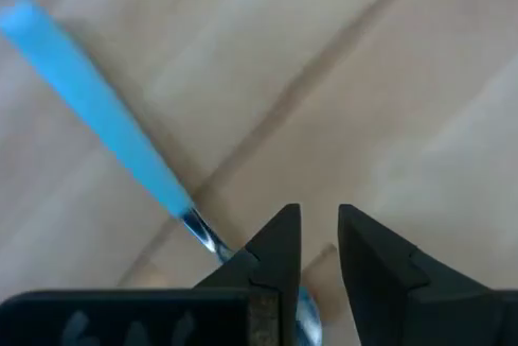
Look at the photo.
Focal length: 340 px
Input: How far does the pale-blue-handled utensil at (96,103) sit from the gripper fingertips?
Output: 8.8 cm
